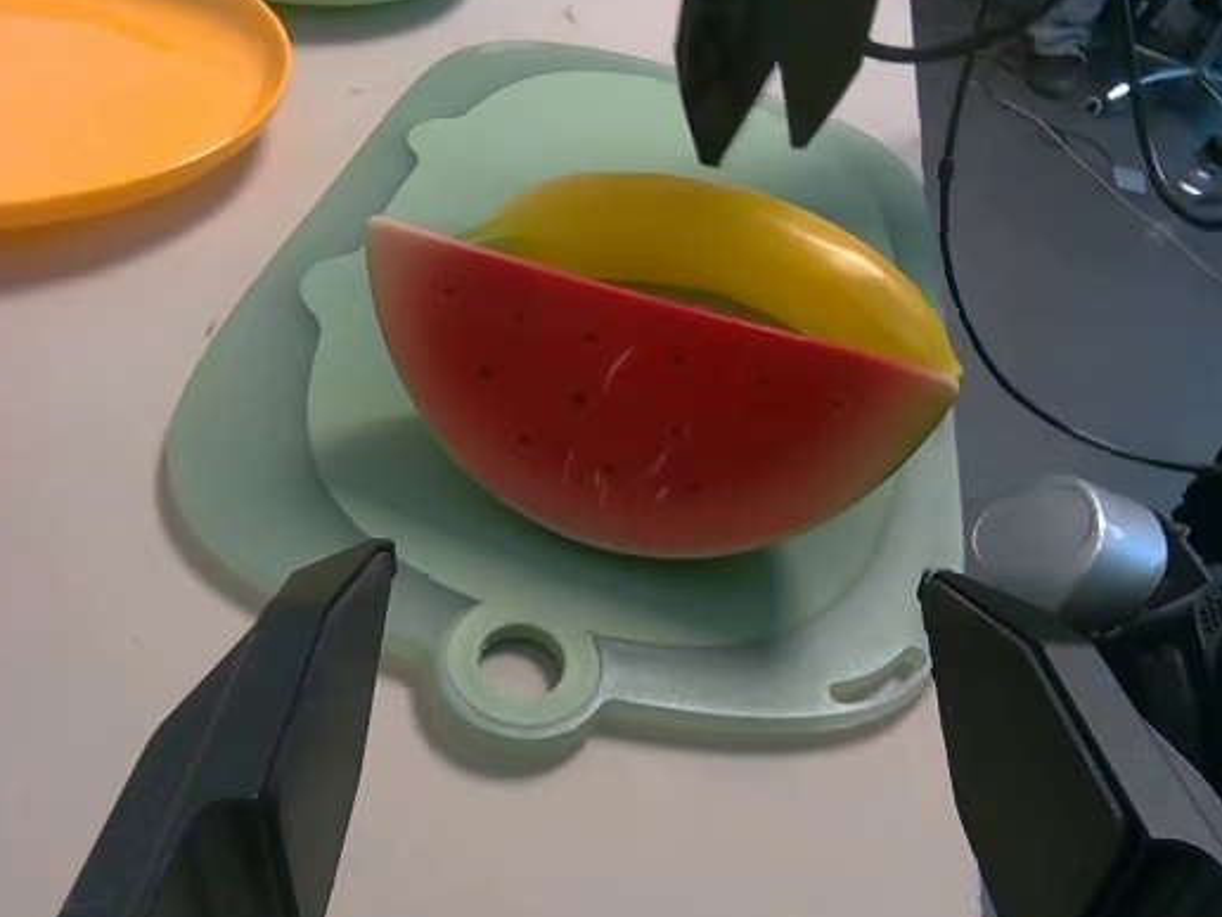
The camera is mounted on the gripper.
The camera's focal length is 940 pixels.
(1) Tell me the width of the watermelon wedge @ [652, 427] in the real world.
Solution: Approximately 5.6 cm.
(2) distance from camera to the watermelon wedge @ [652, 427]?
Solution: Approximately 19.5 cm.
